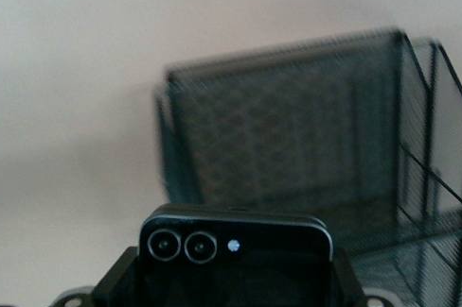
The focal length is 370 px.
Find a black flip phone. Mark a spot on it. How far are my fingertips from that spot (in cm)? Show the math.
Where the fingertips would meet: at (238, 262), depth ≈ 16.4 cm
Black flip phone: at (234, 282), depth ≈ 13.7 cm
Forward = object depth - fingertip depth = 13.7 - 16.4 = -2.7 cm
Right of the fingertips ≈ 0.0 cm
Down from the fingertips ≈ -0.2 cm
Straight-line distance = √(forward² + right² + down²) = √((-2.7)² + 0.0² + (-0.2)²) = 2.7 cm
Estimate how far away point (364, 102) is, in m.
0.400
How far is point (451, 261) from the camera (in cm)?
35.6
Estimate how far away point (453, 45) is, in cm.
39.6
